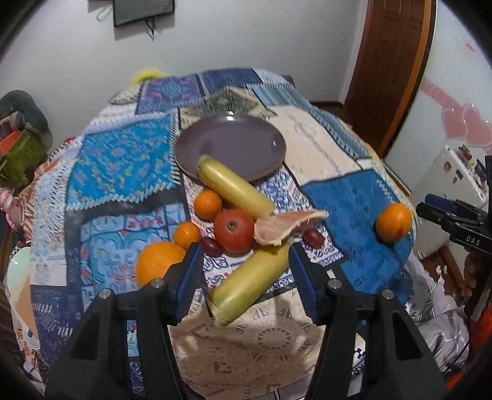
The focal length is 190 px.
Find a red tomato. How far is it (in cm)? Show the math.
Position in the image: (233, 224)
Edge pixels: (233, 208), (233, 253)
Size in pixels = 253 - 208 = 45 px
True size ~ 4.8 cm
Distance from the camera = focal length * true size / size in pixels = 190 * 4.8 / 45 = 20.3 cm
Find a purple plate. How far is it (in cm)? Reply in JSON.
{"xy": [248, 145], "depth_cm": 33.3}
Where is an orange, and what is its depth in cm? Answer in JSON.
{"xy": [156, 258], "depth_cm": 15.9}
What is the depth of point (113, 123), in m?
0.38
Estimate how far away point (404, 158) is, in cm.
96.9
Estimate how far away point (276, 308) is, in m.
0.17
